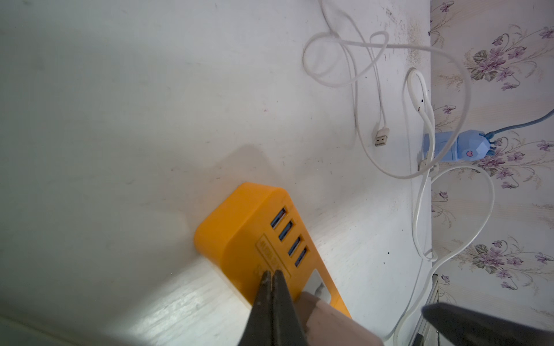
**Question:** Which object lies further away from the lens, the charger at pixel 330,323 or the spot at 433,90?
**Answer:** the spot at 433,90

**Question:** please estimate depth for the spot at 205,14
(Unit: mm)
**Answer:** 105mm

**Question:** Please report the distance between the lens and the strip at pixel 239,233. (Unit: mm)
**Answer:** 89mm

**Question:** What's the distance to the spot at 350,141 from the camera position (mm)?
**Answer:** 212mm

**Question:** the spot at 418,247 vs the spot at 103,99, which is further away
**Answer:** the spot at 418,247

